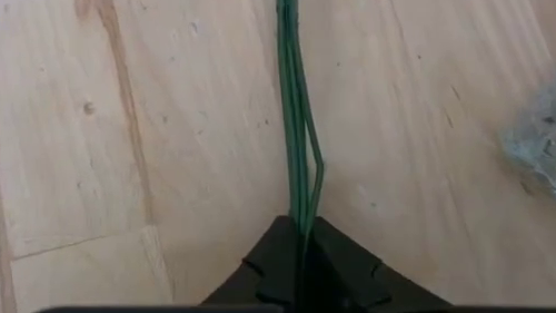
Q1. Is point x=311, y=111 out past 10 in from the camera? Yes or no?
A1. No

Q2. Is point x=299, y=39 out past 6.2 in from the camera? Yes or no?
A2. No

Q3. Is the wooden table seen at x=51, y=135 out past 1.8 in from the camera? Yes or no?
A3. Yes

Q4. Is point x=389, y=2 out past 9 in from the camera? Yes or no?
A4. No

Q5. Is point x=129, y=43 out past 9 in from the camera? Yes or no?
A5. No

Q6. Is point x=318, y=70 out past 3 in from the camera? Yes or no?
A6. Yes

